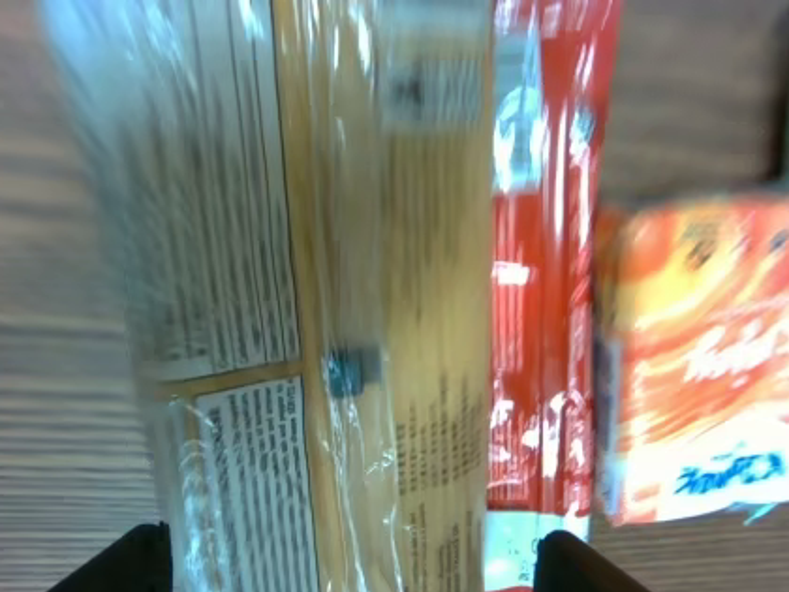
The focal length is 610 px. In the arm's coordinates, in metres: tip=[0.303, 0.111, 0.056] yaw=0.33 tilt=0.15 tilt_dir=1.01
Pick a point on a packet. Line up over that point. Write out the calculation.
Packet: at (555, 53)
Spot straight below the gripper: (341, 465)
Error right in the picture ≈ 0.047 m
Error up in the picture ≈ 0.079 m
Picture right, in the arm's axes = (cos(yaw), sin(yaw)) = (cos(0.33), sin(0.33)) = (0.946, 0.324)
Picture up, in the arm's axes = (-sin(yaw), cos(yaw)) = (-0.324, 0.946)
Move = error right * picture right + error up * picture up = 0.047 * (0.946, 0.324) + 0.079 * (-0.324, 0.946) = (0.019, 0.090) m
Target = tip + move = (0.303, 0.111) + (0.019, 0.090) = (0.322, 0.201) m
Length of the move = sqrt(0.019^2 + 0.090^2) = 0.092 m
Already lined up (within 0.02 m)? 0.092 >= 0.02, so no
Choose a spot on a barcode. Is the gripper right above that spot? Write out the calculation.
Barcode: at (521, 124)
Spot straight below the gripper: (341, 465)
Error right in the picture ≈ 0.040 m
Error up in the picture ≈ 0.064 m
Picture right, in the arm's axes = (cos(yaw), sin(yaw)) = (cos(0.33), sin(0.33)) = (0.946, 0.324)
Picture up, in the arm's axes = (-sin(yaw), cos(yaw)) = (-0.324, 0.946)
Move = error right * picture right + error up * picture up = 0.040 * (0.946, 0.324) + 0.064 * (-0.324, 0.946) = (0.017, 0.074) m
Target = tip + move = (0.303, 0.111) + (0.017, 0.074) = (0.320, 0.185) m
Length of the move = sqrt(0.017^2 + 0.074^2) = 0.076 m
Lined up (within 0.02 m)? 0.076 >= 0.02, so no
